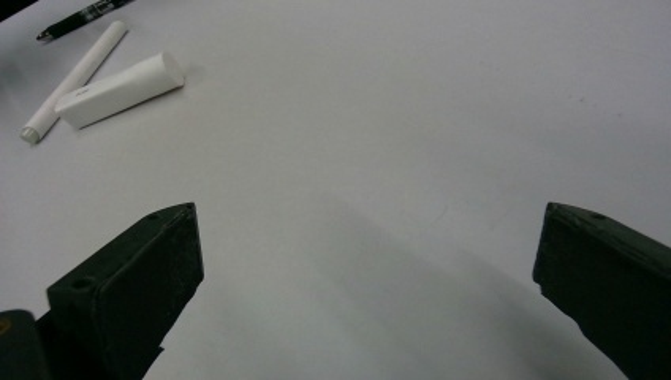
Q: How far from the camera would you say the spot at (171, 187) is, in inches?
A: 7.5 inches
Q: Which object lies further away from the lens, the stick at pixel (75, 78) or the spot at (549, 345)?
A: the stick at pixel (75, 78)
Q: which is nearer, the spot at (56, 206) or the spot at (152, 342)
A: the spot at (152, 342)
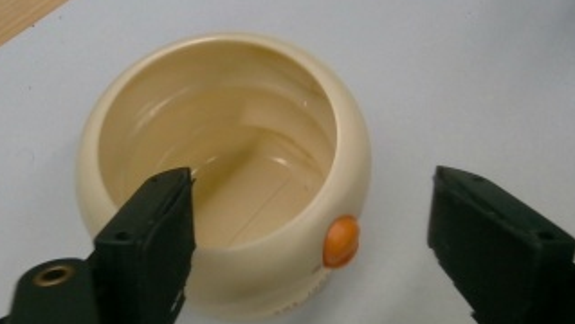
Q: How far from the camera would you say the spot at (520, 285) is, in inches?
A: 2.8 inches
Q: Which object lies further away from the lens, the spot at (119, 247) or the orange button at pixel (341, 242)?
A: the orange button at pixel (341, 242)
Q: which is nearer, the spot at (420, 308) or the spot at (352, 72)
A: the spot at (420, 308)
